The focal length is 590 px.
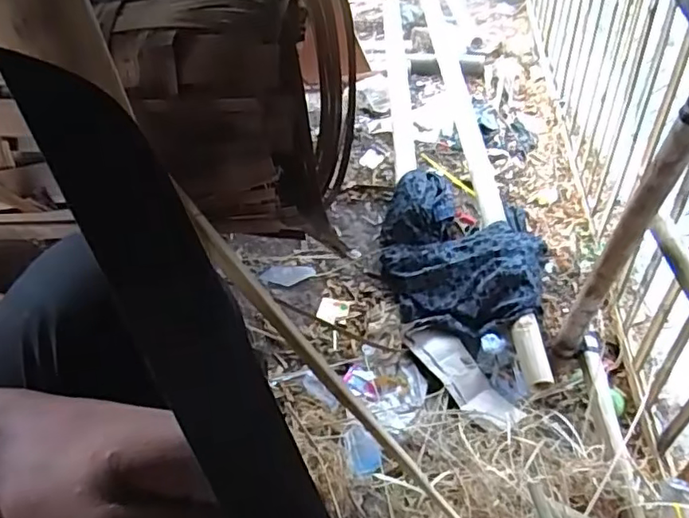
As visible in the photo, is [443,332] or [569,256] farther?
[569,256]

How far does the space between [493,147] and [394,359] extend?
0.84 meters

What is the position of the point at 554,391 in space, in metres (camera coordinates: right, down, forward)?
(0.473, 0.298, 1.322)

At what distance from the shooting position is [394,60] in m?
2.07

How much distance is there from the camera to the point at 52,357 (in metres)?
0.26

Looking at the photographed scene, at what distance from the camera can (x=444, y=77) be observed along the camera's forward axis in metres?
2.04

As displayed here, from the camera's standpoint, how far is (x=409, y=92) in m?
1.98

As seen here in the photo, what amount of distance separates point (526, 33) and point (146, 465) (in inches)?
95.14

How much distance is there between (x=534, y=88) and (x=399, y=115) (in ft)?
1.78

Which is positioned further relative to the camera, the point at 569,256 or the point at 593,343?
the point at 569,256

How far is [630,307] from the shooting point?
1.38 meters

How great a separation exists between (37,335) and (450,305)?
1.16m

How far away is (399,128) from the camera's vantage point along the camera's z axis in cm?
188.0

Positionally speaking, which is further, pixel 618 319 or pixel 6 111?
pixel 618 319

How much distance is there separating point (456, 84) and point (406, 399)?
1.20m

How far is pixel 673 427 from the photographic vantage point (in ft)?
3.72

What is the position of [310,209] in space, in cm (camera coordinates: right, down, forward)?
(-5.3, -7.7, 91.0)

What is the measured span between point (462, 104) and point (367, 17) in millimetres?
636

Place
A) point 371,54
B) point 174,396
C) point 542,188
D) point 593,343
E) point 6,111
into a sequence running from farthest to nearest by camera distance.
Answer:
point 371,54, point 542,188, point 593,343, point 6,111, point 174,396

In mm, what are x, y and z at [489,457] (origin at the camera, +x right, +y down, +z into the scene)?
(281, 385, 1136)

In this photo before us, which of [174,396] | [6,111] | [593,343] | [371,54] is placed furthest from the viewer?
[371,54]

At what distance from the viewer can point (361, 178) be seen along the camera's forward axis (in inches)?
68.08

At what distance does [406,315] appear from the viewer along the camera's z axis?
1.39m
